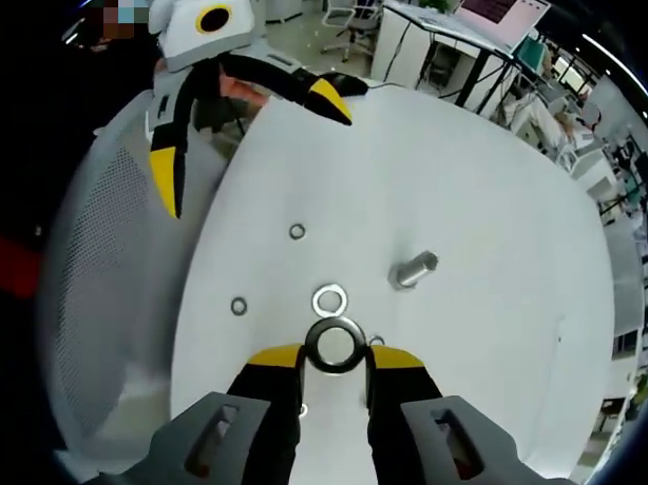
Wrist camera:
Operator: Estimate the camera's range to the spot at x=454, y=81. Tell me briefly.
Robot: The spot at x=454, y=81 has a depth from the camera of 144.6 centimeters.
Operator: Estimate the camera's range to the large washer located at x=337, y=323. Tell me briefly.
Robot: The large washer located at x=337, y=323 has a depth from the camera of 12.4 centimeters.
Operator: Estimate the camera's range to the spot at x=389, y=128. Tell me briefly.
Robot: The spot at x=389, y=128 has a depth from the camera of 30.9 centimeters.
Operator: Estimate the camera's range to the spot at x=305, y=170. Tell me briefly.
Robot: The spot at x=305, y=170 has a depth from the camera of 27.1 centimeters.
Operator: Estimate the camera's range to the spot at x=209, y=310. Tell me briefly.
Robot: The spot at x=209, y=310 has a depth from the camera of 20.6 centimeters.
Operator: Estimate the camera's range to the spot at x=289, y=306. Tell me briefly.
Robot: The spot at x=289, y=306 has a depth from the camera of 21.3 centimeters.
